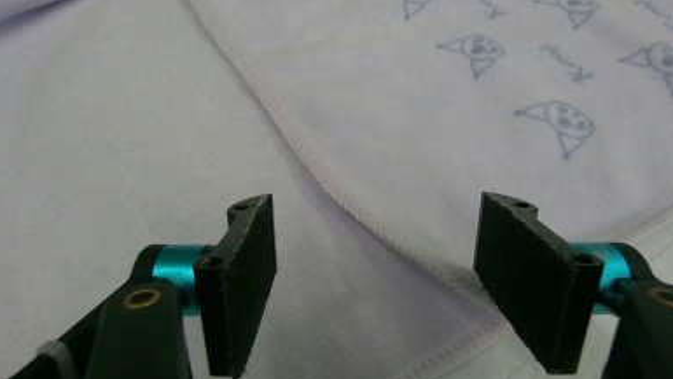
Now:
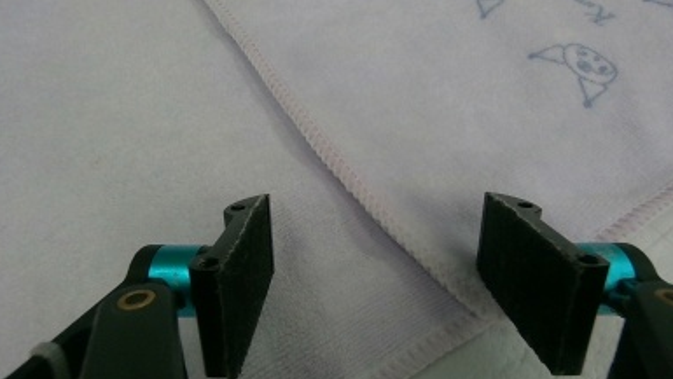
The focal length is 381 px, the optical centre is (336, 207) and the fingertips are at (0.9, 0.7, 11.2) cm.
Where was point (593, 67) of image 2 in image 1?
[572, 122]
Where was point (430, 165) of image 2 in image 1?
[427, 210]
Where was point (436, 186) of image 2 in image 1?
[432, 230]
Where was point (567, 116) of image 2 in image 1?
[547, 167]
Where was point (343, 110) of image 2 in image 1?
[352, 161]
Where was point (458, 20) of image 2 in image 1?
[454, 80]
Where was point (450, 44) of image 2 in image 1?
[446, 102]
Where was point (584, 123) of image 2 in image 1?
[563, 174]
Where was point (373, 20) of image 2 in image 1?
[379, 80]
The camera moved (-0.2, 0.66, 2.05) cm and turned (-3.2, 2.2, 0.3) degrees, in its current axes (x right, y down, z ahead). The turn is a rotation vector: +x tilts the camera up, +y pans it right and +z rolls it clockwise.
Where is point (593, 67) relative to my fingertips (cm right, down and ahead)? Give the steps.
Same point in image 1: (572, 122)
Lens distortion: small
Without the rotation = (572, 122) rotated by (3.2, -2.2, -0.3) degrees = (555, 100)
Parallax in x = 555 - 593 = -38 px
Pixels from centre = 555 - 336 = 219 px
Depth = (focal length * move right - pixels from centre * move ahead) / parallax = (381 * (-0.2) - 219 * 2.05) / (-38) = (-76.2 - 448.95) / (-38) = -525.15 / (-38) = 13.8 cm
Right of the camera = (x - centre x) * depth / focal length = (593 - 336) * 13.8 / 381 = 9.3 cm
Down from the camera = (y - centre y) * depth / focal length = (67 - 207) * 13.8 / 381 = -5.1 cm
From the fingertips = (right, down, depth) - fingertips = (9.3, -5.1, 13.8) - (0.9, 0.7, 11.2) = (8.4, -5.8, 2.6) cm
Between the fingers? no
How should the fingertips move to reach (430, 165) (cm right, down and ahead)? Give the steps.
Same point in image 1: (427, 210)
Lens distortion: small
Without the rotation = (427, 210) rotated by (3.2, -2.2, -0.3) degrees = (412, 188)
Parallax in y = 188 - 165 = 23 px
Pixels from centre = 188 - 207 = -19 px
Depth = (focal length * move down - pixels from centre * move ahead) / parallax = (381 * 0.66 - (-19) * 2.05) / 23 = (251.46 - (-38.95)) / 23 = 290.41 / 23 = 12.6 cm
Right of the camera = (x - centre x) * depth / focal length = (430 - 336) * 12.6 / 381 = 3.1 cm
Down from the camera = (y - centre y) * depth / focal length = (165 - 207) * 12.6 / 381 = -1.4 cm
From the fingertips = (right, down, depth) - fingertips = (3.1, -1.4, 12.6) - (0.9, 0.7, 11.2) = (2.2, -2.1, 1.4) cm
Between the fingers? no
